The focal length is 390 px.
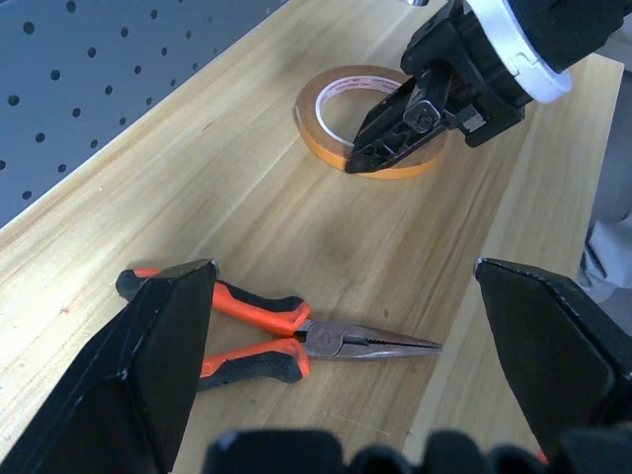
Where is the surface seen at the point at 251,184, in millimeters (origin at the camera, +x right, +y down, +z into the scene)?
(-41, -35, 249)

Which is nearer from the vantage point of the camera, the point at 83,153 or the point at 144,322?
the point at 144,322

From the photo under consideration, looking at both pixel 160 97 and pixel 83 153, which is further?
pixel 160 97

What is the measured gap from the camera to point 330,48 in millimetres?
330

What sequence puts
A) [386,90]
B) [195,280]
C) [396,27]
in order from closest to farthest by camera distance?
[195,280] → [386,90] → [396,27]

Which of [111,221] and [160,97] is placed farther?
[160,97]

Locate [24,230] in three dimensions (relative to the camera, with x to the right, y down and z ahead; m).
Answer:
(-0.168, -0.005, 0.222)

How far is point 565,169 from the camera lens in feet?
0.905

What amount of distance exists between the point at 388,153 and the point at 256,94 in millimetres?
123

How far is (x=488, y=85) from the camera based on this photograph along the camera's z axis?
16.8cm

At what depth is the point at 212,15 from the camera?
0.934ft

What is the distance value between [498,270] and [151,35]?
0.252 metres

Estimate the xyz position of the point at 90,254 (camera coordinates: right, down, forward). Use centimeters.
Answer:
(-12.6, 0.9, 21.7)

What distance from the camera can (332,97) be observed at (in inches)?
11.52

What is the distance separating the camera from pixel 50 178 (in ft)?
0.761

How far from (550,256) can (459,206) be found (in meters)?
0.061

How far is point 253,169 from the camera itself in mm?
256

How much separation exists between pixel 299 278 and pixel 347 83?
0.541ft

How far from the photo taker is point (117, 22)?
22.0 centimetres

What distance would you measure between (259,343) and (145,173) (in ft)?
0.454

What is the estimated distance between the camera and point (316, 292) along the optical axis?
0.213 m

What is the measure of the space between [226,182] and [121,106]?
86 millimetres

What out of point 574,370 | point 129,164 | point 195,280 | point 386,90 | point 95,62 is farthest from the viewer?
point 386,90
